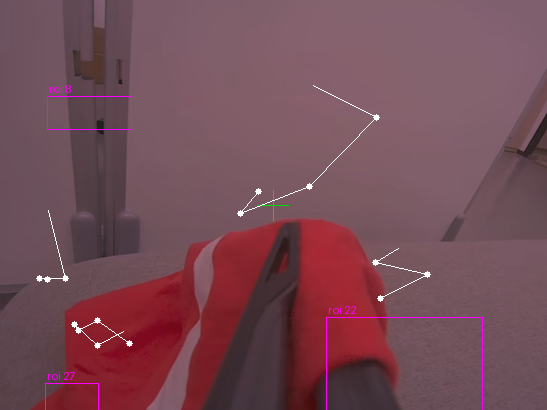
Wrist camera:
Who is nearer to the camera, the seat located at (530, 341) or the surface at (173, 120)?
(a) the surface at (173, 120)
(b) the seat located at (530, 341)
(b) the seat located at (530, 341)
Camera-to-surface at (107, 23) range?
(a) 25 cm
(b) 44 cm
(b) 44 cm
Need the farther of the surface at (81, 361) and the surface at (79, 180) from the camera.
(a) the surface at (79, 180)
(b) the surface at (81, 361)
(a) the surface at (79, 180)
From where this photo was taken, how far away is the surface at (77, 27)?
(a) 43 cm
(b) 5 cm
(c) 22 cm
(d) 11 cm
(a) 43 cm
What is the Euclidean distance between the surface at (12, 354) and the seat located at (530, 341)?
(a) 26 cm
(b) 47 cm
(b) 47 cm
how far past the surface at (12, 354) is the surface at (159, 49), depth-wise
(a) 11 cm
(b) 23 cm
(b) 23 cm
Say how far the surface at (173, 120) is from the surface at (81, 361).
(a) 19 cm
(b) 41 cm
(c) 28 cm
(b) 41 cm
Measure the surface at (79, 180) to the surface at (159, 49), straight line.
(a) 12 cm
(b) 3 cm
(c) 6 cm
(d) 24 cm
(d) 24 cm
